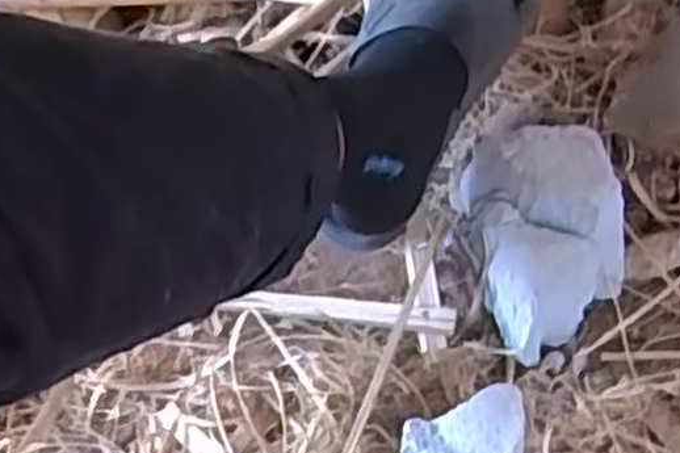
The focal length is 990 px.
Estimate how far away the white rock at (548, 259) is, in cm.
77.1
